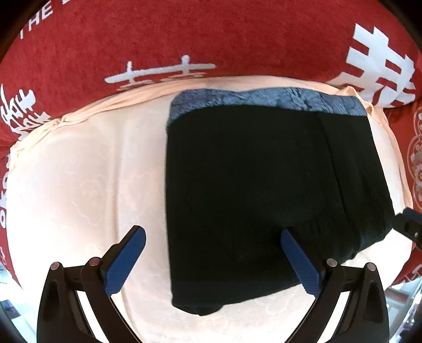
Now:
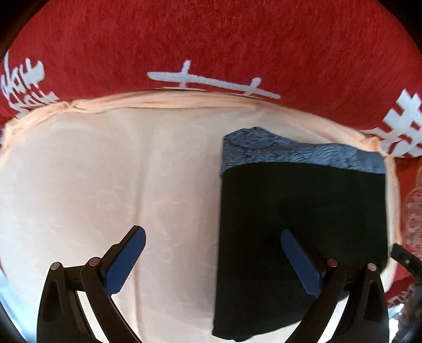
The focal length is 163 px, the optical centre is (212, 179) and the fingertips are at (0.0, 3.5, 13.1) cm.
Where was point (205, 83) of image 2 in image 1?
[146, 74]
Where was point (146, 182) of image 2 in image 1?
[118, 166]
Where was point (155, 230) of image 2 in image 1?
[126, 204]
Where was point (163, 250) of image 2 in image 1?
[132, 221]
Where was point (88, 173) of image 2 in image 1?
[75, 169]
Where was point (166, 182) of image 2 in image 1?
[133, 162]
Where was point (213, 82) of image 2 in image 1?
[151, 71]
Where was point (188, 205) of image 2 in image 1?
[149, 176]
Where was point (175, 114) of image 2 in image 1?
[138, 108]
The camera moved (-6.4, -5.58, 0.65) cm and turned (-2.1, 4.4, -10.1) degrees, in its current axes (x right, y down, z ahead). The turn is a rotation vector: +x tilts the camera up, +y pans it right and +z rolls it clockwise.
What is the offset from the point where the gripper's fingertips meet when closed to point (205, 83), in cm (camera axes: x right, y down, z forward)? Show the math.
In image 1: (146, 74)
Lens distortion: too large to triangulate
Estimated depth ≈ 14.7 cm
Right of the camera ≈ -0.7 cm
Down from the camera ≈ -9.8 cm
Offset = (right, down, depth) − fingertips = (-0.7, -9.8, 14.7) − (0.0, 3.5, 13.1) = (-0.7, -13.3, 1.6) cm
Is that point where the fingertips would close? no
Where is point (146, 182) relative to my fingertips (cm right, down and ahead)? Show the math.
In image 1: (118, 166)
Lens distortion: too large to triangulate
Estimated depth ≈ 18.6 cm
Right of the camera ≈ -8.0 cm
Down from the camera ≈ 0.4 cm
Offset = (right, down, depth) − fingertips = (-8.0, 0.4, 18.6) − (0.0, 3.5, 13.1) = (-8.0, -3.1, 5.5) cm
Is that point where the fingertips would close? no
